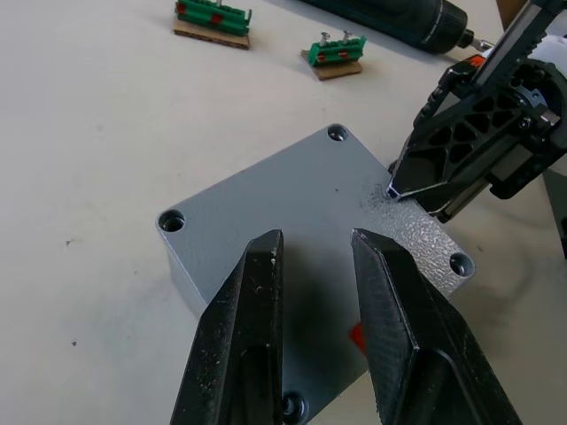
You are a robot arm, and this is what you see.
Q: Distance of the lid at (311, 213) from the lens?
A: Around 11.6 cm.
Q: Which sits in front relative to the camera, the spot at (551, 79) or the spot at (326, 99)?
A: The spot at (551, 79).
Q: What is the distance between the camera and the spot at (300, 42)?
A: Around 25.8 cm.
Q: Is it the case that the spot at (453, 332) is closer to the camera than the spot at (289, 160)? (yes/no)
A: Yes.
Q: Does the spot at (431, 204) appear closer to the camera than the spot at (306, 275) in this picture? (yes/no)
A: No.
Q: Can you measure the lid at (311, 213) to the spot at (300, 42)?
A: Around 19.1 cm.
